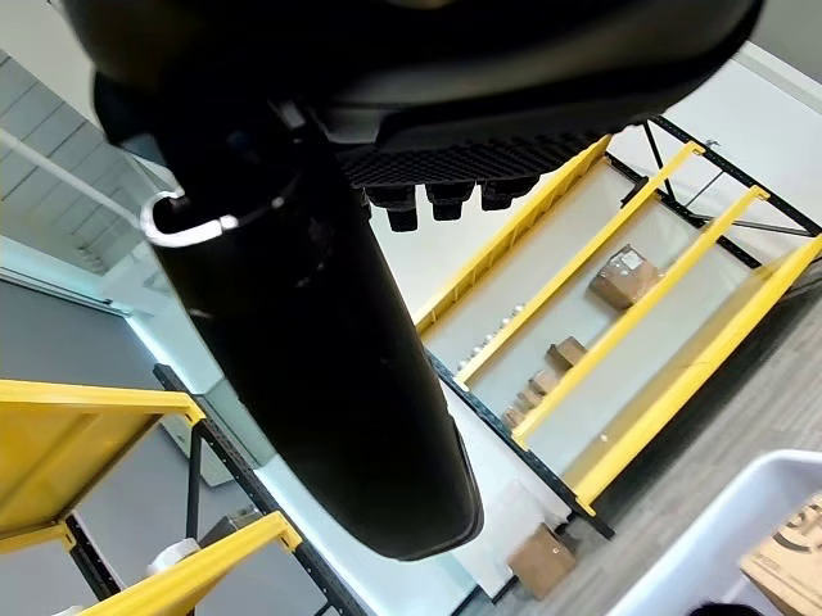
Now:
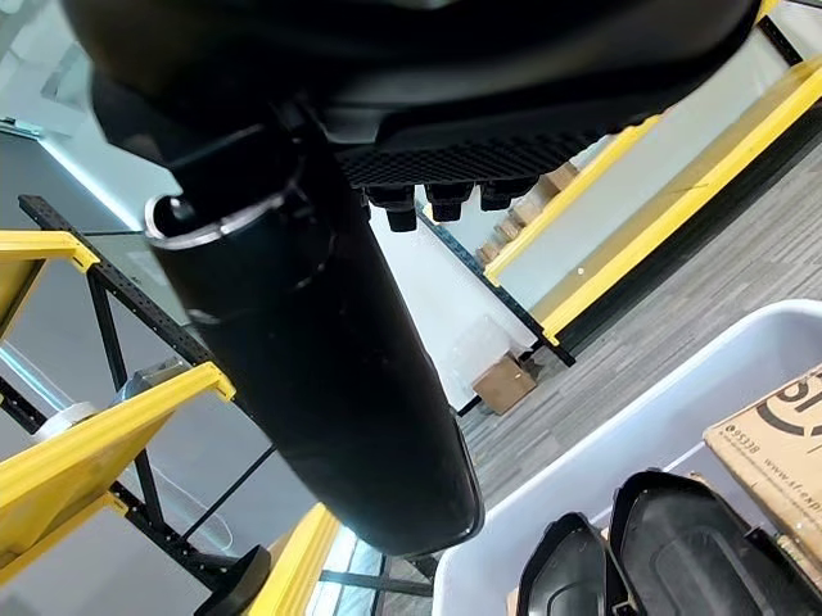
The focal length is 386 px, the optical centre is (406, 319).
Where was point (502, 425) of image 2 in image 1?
[545, 613]
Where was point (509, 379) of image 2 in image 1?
[546, 554]
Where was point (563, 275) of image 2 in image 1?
[587, 441]
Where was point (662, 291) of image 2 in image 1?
[688, 459]
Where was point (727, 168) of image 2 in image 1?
[718, 349]
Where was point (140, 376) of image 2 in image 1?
[228, 520]
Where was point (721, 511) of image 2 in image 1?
out of view
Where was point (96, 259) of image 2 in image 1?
[204, 416]
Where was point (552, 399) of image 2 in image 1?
[599, 579]
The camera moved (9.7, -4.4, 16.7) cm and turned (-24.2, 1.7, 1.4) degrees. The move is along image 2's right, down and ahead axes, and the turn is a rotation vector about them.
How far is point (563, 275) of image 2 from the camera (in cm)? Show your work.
Match in image 1: (587, 441)
Lens distortion: small
Without the rotation = (587, 441) rotated by (24.2, -1.7, -1.4) degrees = (567, 269)
Disparity in y = 269 - 275 = -6 px, too small to triangulate
Depth ~ 178.4 cm
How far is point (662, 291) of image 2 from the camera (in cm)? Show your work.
Match in image 1: (688, 459)
Lens distortion: small
Without the rotation = (688, 459) rotated by (24.2, -1.7, -1.4) degrees = (658, 283)
Disparity in y = 283 - 291 = -8 px, too small to triangulate
Depth ~ 138.4 cm
